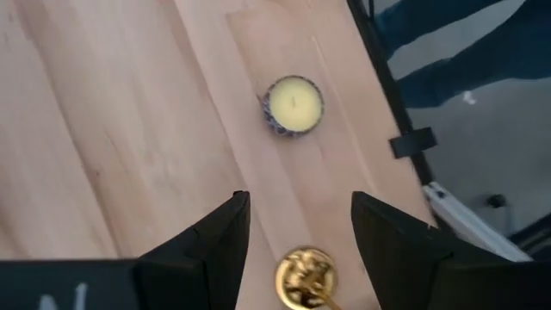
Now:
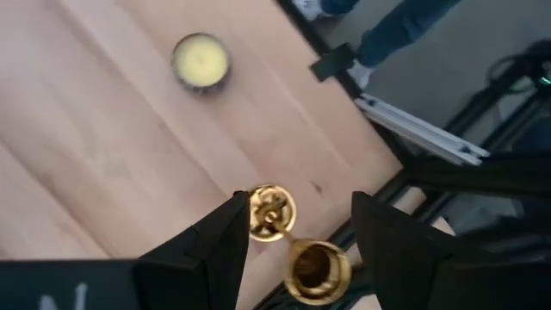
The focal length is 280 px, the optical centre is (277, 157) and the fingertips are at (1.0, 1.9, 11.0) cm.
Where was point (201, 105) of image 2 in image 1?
[275, 145]
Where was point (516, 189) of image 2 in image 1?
out of view
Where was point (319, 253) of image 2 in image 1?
out of view
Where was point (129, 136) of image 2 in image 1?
[192, 153]
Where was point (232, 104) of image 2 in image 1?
[304, 153]
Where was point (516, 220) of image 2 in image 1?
out of view
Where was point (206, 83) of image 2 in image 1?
[292, 128]
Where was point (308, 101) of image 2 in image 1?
[379, 173]
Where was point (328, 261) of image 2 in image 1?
out of view
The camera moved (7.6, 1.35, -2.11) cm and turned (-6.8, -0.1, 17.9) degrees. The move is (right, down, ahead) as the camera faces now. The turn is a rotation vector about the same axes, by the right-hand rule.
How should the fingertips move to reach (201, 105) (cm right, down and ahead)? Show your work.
Match in image 1: (275, 145)
Lens distortion: small
Corrected for the turn = (275, 145) rotated by (6.8, 0.1, -17.9) degrees = (267, 113)
Parallax in x = 267 − 201 = 66 px
Pixels from centre = 267 − 277 = -10 px
Depth = (focal length × move right − pixels from centre × move ahead) ÷ parallax = (280 × 7.6 − (-10) × (-2.11)) ÷ 66 = (2128 − 21.1) ÷ 66 = 2106.9 ÷ 66 = 31.9 cm
Right of the camera = (x − centre x) × depth ÷ focal length = (201 − 277) × 31.9 ÷ 280 = -8.7 cm
Down from the camera = (y − centre y) × depth ÷ focal length = (105 − 157) × 31.9 ÷ 280 = -5.9 cm
Offset = (right, down, depth) − fingertips = (-8.7, -5.9, 31.9) − (1.0, 1.9, 11.0) = (-9.7, -7.8, 20.9) cm
Between the fingers? no
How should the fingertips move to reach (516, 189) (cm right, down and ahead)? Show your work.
Match in image 1: out of view, so can't triangulate
Estimated depth ≈ 22.3 cm
Right of the camera ≈ 19.3 cm
Down from the camera ≈ 2.5 cm
Offset = (right, down, depth) − fingertips = (19.3, 2.5, 22.3) − (1.0, 1.9, 11.0) = (18.3, 0.6, 11.3) cm
Between the fingers? no
